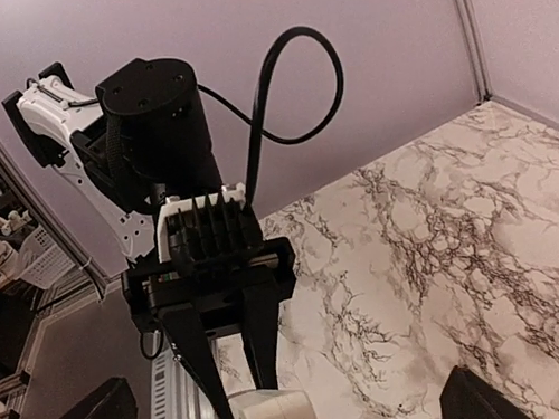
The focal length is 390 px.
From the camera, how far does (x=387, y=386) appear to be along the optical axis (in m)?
0.398

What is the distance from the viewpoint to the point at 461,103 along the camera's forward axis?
820 mm

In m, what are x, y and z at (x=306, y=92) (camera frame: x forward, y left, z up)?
(0.739, -0.054, 0.232)

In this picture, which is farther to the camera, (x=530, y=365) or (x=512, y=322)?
(x=512, y=322)

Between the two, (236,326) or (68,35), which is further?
(68,35)

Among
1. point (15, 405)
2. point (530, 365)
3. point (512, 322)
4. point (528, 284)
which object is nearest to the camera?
point (530, 365)

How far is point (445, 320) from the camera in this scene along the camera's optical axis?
428mm

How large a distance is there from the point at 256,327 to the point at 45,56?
2.258 ft

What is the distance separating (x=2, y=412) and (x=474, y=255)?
3.108 ft

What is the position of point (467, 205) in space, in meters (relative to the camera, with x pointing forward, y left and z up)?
(0.556, -0.295, 0.007)

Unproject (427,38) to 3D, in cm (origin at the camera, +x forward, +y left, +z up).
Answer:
(73.3, -31.9, 36.7)

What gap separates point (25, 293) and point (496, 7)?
162.4 cm

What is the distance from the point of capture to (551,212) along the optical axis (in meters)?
0.462

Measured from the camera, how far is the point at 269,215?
859 mm

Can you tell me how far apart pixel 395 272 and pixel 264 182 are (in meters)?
0.382

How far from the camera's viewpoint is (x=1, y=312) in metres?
2.142

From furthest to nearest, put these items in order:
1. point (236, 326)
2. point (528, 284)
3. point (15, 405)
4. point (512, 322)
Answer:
1. point (15, 405)
2. point (528, 284)
3. point (512, 322)
4. point (236, 326)

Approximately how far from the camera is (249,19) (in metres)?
0.651

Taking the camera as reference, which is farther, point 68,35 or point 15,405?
point 15,405

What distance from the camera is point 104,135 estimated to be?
0.967 feet

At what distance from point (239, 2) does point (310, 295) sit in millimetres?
523

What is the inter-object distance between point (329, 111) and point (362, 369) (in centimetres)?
51.8

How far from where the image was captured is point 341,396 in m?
0.412
